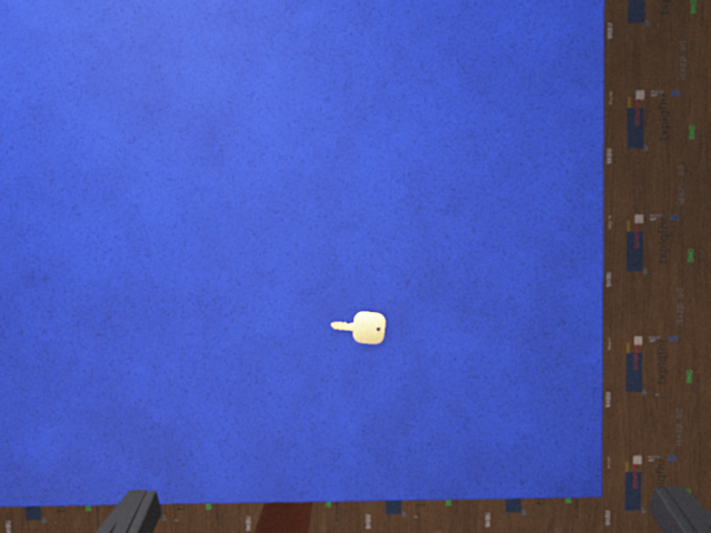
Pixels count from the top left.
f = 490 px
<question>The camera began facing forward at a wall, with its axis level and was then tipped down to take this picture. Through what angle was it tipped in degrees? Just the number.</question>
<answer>88</answer>
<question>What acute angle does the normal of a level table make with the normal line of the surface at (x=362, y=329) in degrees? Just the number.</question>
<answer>0</answer>
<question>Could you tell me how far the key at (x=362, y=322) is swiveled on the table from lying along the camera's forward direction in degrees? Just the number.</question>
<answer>81</answer>
